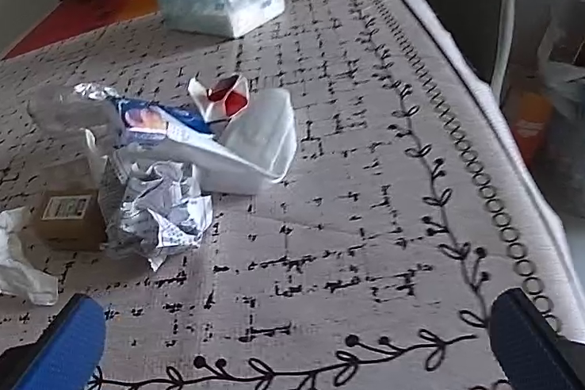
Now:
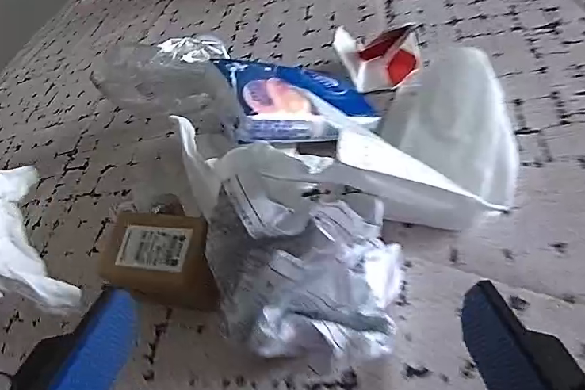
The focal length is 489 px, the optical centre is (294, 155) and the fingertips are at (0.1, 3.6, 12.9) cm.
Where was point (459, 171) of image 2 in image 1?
[257, 160]
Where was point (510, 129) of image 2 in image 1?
[296, 135]
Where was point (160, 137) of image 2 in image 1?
[71, 157]
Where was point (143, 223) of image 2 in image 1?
[61, 194]
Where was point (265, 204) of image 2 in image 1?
[131, 165]
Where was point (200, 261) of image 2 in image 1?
[95, 209]
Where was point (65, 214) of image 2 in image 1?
[2, 208]
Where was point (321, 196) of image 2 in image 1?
[159, 160]
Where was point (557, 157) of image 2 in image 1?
[327, 152]
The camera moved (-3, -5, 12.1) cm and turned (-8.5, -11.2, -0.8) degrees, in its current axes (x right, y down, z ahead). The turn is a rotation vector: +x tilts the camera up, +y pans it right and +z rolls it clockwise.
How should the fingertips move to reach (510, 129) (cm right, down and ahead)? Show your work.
Same point in image 1: (296, 135)
Lens distortion: too large to triangulate
Estimated depth ≈ 19.9 cm
Right of the camera ≈ 9.5 cm
Down from the camera ≈ -1.2 cm
Offset = (right, down, depth) - fingertips = (9.5, -1.2, 19.9) - (0.1, 3.6, 12.9) = (9.4, -4.8, 7.0) cm
Between the fingers? no
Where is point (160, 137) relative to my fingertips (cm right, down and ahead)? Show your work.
Same point in image 1: (71, 157)
Lens distortion: significant, but it mostly cancels in the depth
With the camera's turn undone = (71, 157) rotated by (8.5, 11.2, 0.8) degrees = (177, 84)
Disparity in y = 84 - 137 = -53 px
Pixels from centre = 84 - 155 = -71 px
Depth = (focal length × move down - pixels from centre × move ahead) / disparity = (489 × (-5) - (-71) × 12.1) / (-53) = (-2445 - (-859.1)) / (-53) = -1585.9 / (-53) = 29.9 cm
Right of the camera ≈ -8.4 cm
Down from the camera ≈ -1.2 cm
Offset = (right, down, depth) - fingertips = (-8.4, -1.2, 29.9) - (0.1, 3.6, 12.9) = (-8.5, -4.8, 17.0) cm
Between the fingers? no
